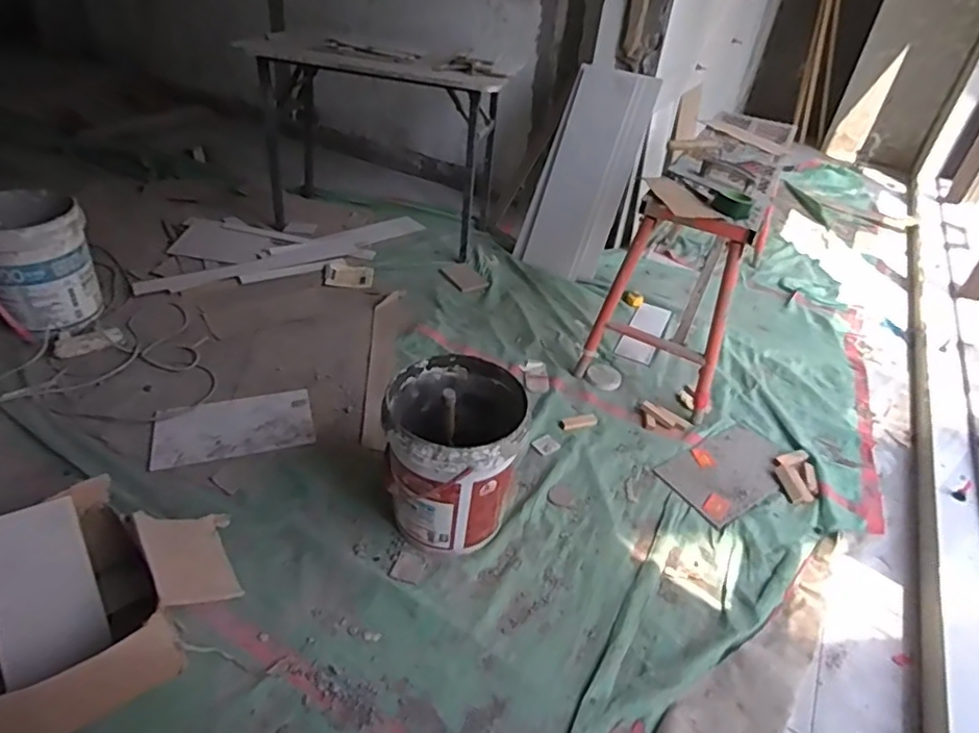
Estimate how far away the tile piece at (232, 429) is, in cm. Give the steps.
Edge pixels: (151, 442), (311, 415)
Actual size ≈ 43.7 cm
Size in the image = √((311 - 151)² + (442 - 415)²) = 162 px
Focal length ≈ 600 px
Depth = focal length · actual size / size in the image = 600 · 43.7 / 162 = 161.9 cm
